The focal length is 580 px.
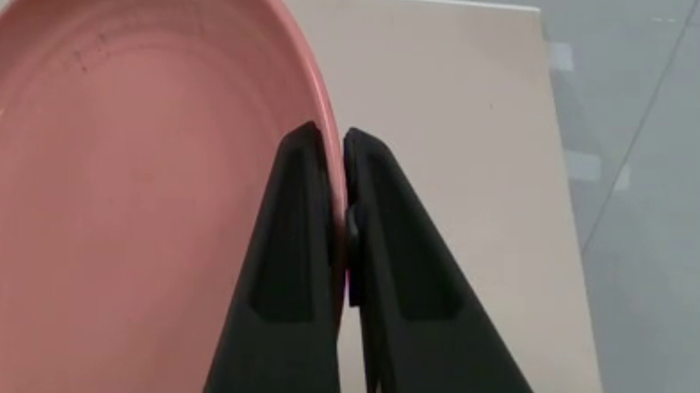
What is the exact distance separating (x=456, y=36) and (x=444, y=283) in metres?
0.517

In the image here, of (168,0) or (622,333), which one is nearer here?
(168,0)

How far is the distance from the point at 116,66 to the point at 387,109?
32.9 centimetres

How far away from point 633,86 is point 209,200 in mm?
741

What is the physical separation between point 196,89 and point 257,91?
2.2cm

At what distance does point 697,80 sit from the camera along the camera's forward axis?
2.442 feet

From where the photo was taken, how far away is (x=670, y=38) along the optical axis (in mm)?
714

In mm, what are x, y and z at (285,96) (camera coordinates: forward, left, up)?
(136, 16, 24)

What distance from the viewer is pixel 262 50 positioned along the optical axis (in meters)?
0.140

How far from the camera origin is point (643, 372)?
46.35 inches

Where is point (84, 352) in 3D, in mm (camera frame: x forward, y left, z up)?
(156, 73, -43)

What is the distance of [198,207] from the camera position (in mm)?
150

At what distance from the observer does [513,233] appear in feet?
1.252

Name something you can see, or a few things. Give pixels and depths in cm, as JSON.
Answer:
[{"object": "plate", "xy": [86, 233], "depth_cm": 16.4}]

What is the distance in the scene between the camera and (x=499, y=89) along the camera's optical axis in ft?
1.643

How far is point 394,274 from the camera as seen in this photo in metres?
0.087

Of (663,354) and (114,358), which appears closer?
(114,358)

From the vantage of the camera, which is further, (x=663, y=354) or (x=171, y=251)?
(x=663, y=354)
